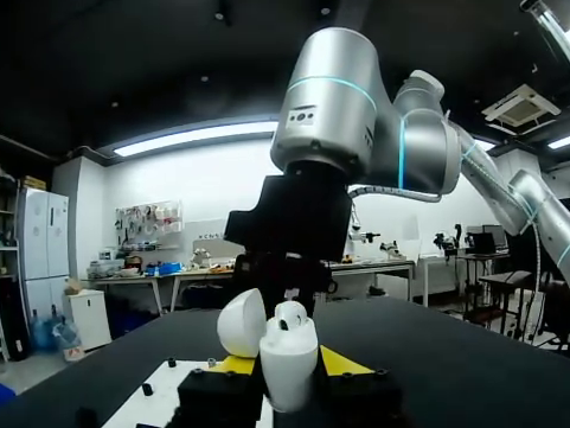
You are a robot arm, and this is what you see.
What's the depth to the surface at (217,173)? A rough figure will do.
11ft.
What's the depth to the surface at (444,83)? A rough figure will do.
9ft.
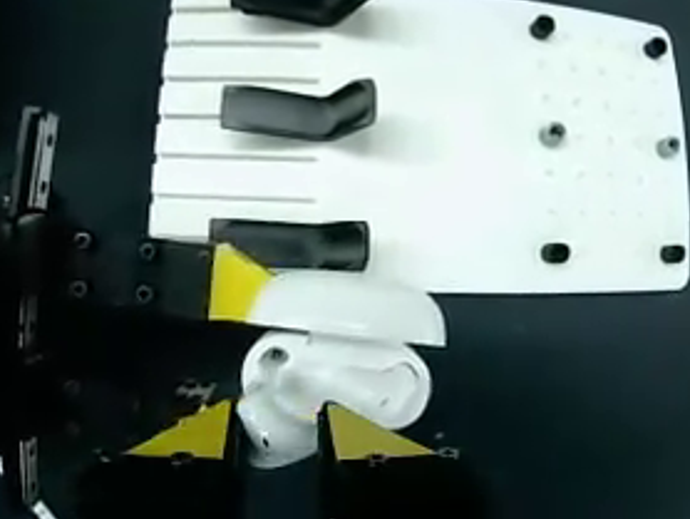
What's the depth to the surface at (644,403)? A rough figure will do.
1ft.
